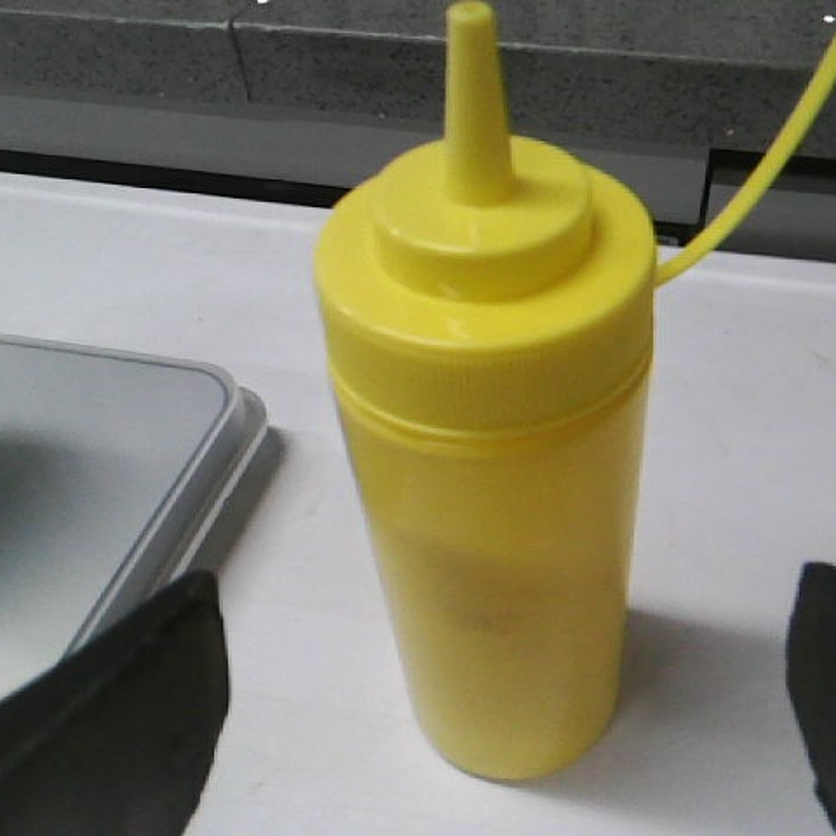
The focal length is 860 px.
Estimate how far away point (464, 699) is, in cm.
21.5
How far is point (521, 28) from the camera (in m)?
0.378
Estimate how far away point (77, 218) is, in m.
0.457
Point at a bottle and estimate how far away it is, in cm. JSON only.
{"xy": [483, 270], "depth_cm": 13.1}
